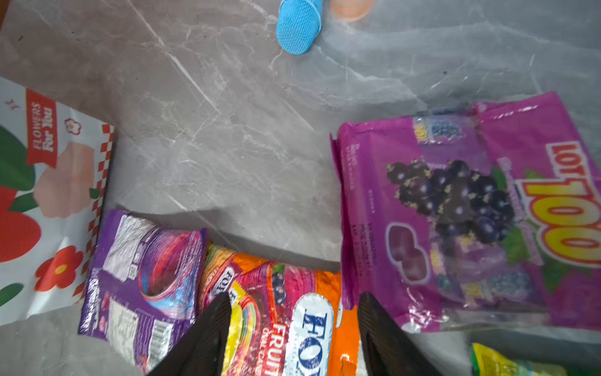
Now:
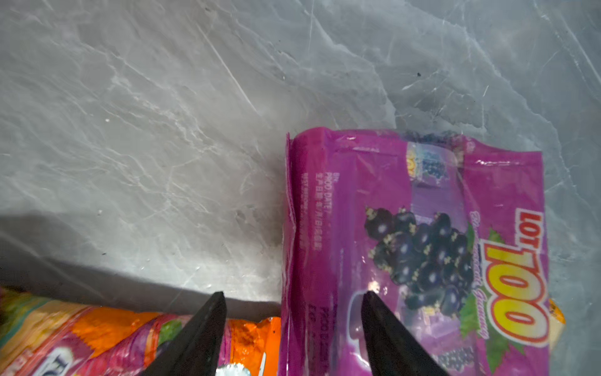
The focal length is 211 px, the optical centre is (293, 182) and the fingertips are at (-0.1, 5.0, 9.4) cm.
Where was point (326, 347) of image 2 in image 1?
[366, 250]
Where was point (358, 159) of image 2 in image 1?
[373, 135]
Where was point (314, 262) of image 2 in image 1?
[352, 198]
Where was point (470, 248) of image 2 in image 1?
[502, 187]
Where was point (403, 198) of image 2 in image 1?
[416, 155]
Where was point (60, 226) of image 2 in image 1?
[224, 213]
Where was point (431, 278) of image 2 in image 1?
[458, 211]
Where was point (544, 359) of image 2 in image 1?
out of view
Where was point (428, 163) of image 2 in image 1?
[437, 128]
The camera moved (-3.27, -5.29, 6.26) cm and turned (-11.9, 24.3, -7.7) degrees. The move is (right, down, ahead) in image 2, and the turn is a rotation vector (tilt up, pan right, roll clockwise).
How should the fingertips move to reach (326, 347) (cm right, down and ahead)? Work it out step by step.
Match in image 1: (366, 250)
Lens distortion: small
Corrected for the turn = (366, 250) rotated by (11.9, -24.3, 7.7) degrees = (267, 204)
Disparity in y = 204 - 347 = -143 px
Pixels from centre = 204 - 182 = 22 px
Depth = (focal length × move down - pixels from centre × move ahead) / disparity = (211 × (-5.29) - 22 × 6.26) / (-143) = (-1116.19 - 137.72) / (-143) = -1253.91 / (-143) = 8.8 cm
Right of the camera ≈ 1.4 cm
Down from the camera ≈ 6.5 cm
From the fingertips = (right, down, depth) - fingertips = (1.4, 6.5, 8.8) - (-0.1, 5.0, 9.4) = (1.5, 1.5, -0.6) cm
Is that point where the fingertips would close? maybe
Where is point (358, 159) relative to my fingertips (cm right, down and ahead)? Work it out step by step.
Match in image 1: (373, 135)
Lens distortion: small
Corrected for the turn = (373, 135) rotated by (11.9, -24.3, 7.7) degrees = (290, 96)
Disparity in x = 290 - 358 = -68 px
Pixels from centre = 290 - 293 = -3 px
Depth = (focal length × move right - pixels from centre × move ahead) / disparity = (211 × (-3.27) - (-3) × 6.26) / (-68) = (-689.97 - (-18.78)) / (-68) = -671.19 / (-68) = 9.9 cm
Right of the camera = (x - centre x) × depth / focal length = (358 - 293) × 9.9 / 211 = 3.0 cm
Down from the camera = (y - centre y) × depth / focal length = (159 - 182) × 9.9 / 211 = -1.1 cm
From the fingertips = (right, down, depth) - fingertips = (3.0, -1.1, 9.9) - (-0.1, 5.0, 9.4) = (3.1, -6.1, 0.5) cm
Is that point where the fingertips would close? no
